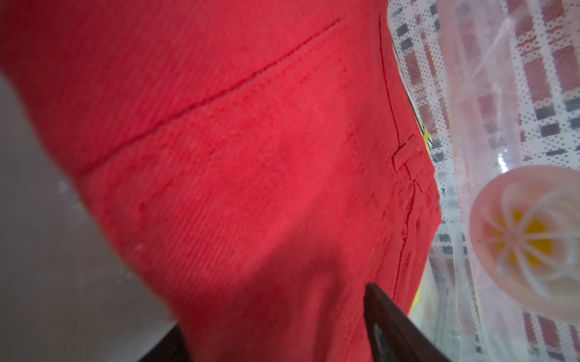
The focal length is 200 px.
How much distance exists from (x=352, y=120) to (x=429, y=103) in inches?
18.57

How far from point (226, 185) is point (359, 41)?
104 mm

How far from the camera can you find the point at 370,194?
12.9 cm

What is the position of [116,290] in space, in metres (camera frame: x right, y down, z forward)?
(-0.080, 0.047, 0.096)

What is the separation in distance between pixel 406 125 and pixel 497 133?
40.1 centimetres

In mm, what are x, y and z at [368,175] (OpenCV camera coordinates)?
(50, -3, 128)

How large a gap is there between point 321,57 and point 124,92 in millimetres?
71

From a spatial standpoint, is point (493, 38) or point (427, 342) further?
point (493, 38)

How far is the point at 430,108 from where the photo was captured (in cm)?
46.2

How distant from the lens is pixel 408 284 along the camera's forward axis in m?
0.164

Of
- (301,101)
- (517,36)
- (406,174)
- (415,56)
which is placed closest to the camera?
(301,101)

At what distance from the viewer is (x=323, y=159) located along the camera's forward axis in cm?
9.1

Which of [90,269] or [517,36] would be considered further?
[517,36]

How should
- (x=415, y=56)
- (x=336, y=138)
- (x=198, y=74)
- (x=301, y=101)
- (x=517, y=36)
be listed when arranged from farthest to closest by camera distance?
(x=415, y=56) → (x=517, y=36) → (x=336, y=138) → (x=301, y=101) → (x=198, y=74)

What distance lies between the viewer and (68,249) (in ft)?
0.287

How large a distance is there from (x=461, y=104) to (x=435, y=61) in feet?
0.345

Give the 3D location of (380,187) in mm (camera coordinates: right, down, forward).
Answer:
(62, 4, 138)

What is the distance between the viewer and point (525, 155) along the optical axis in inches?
15.09

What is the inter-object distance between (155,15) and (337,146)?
7.9cm

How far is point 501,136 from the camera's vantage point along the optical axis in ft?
1.306

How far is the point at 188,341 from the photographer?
0.065m

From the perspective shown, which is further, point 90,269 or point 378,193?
point 378,193

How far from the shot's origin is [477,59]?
39.4 centimetres
